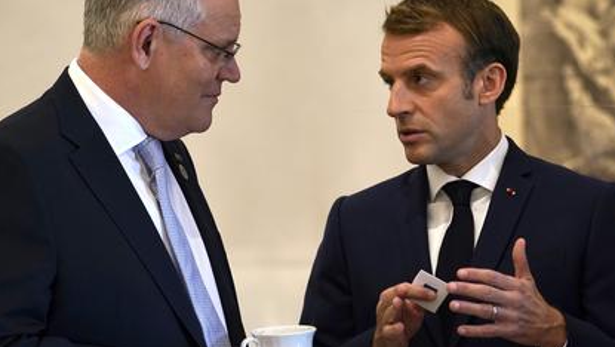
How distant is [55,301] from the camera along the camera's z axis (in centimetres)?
397

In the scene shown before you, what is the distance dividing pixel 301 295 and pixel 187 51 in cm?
766

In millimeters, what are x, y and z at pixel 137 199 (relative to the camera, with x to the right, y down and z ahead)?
(-266, 40, 4197)

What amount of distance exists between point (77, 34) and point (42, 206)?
28.3 feet

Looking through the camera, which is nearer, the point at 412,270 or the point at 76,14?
the point at 412,270

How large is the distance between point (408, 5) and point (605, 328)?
764mm

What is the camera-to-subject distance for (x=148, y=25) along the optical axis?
4.24 m

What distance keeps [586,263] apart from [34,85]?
8.16m

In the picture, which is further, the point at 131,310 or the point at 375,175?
the point at 375,175

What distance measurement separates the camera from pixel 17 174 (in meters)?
3.92

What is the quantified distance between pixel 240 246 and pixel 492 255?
7.52 metres

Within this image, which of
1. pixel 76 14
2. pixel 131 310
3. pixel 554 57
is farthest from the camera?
pixel 76 14

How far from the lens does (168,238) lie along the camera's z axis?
432 centimetres

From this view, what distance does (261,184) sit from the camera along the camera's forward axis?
12.1 meters

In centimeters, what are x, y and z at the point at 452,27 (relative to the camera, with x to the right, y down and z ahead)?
(27, -27, 492)

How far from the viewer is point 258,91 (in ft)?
39.6

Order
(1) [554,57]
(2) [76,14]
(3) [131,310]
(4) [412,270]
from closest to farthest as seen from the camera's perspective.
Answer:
(3) [131,310]
(4) [412,270]
(1) [554,57]
(2) [76,14]

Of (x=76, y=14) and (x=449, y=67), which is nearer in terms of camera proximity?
(x=449, y=67)

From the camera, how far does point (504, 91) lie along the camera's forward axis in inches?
197

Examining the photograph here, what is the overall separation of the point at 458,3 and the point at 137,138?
882 mm

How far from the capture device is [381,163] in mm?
11721

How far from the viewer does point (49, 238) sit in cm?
391

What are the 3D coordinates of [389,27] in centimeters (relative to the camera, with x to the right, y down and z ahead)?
(15, -27, 498)
